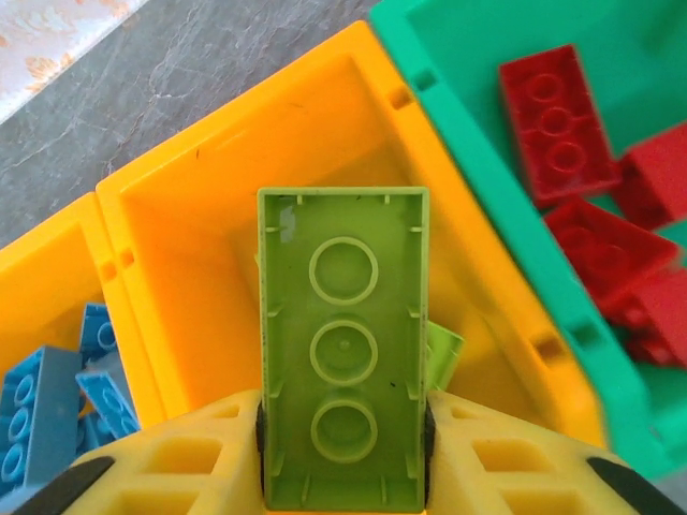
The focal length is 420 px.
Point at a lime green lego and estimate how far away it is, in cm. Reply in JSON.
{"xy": [345, 251], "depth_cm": 8.3}
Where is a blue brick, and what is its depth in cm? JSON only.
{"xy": [39, 401], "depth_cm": 18.1}
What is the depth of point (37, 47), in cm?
28.8
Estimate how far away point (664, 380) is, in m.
0.143
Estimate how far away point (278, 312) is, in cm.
8.1
